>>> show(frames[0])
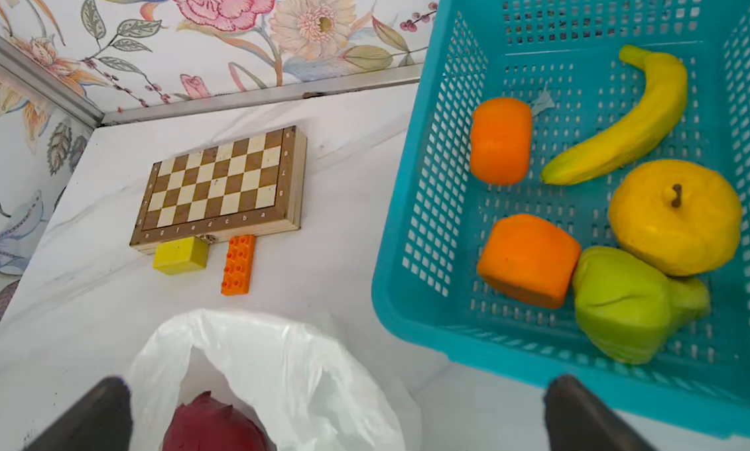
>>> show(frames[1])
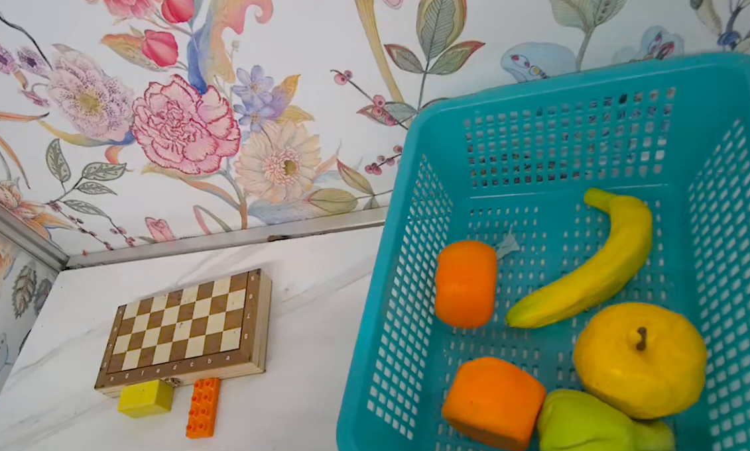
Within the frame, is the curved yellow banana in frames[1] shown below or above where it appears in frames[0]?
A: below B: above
A: below
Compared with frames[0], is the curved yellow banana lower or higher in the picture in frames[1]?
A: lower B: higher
A: lower
